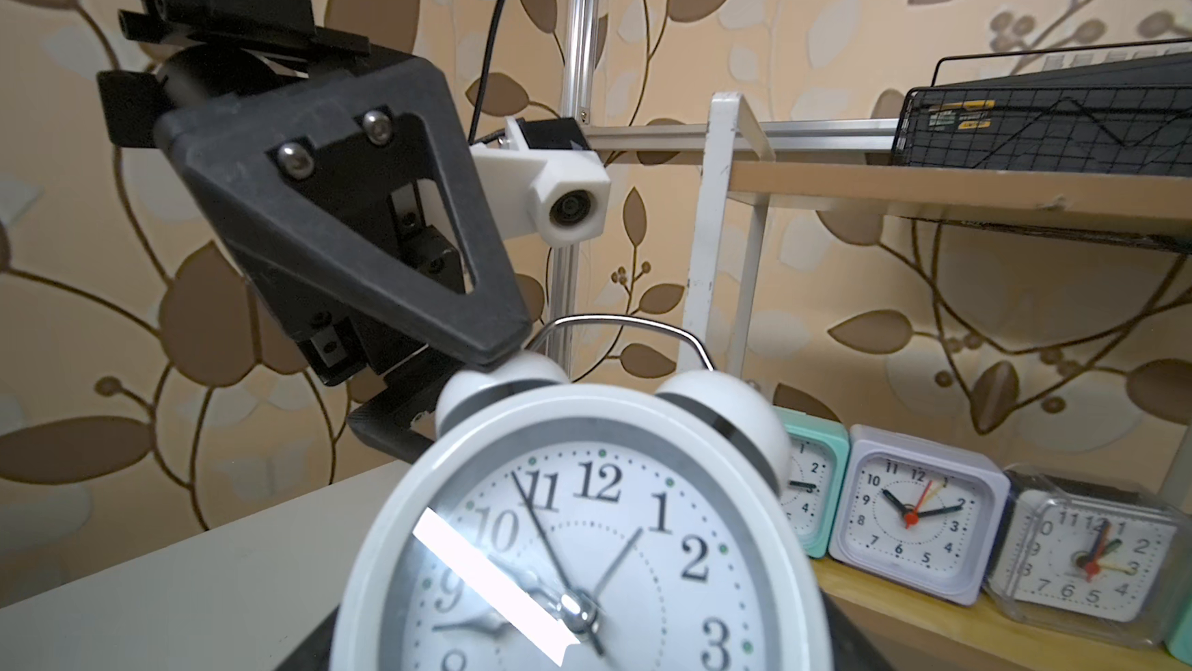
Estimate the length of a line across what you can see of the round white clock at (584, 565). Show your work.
Actual size ≈ 7.0 cm
Endpoints: (355, 565), (808, 565)
Size in the image = 808 - 355 = 453 px
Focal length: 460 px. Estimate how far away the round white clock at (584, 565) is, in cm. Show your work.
Distance = focal length × actual size / size in the image = 460 × 7.0 / 453 = 7.1 cm
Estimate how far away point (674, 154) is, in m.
0.681
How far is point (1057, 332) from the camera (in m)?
0.440
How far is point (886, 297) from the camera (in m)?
0.527
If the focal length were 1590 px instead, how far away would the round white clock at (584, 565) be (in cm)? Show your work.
Distance = focal length × actual size / size in the image = 1590 × 7.0 / 453 = 24.6 cm
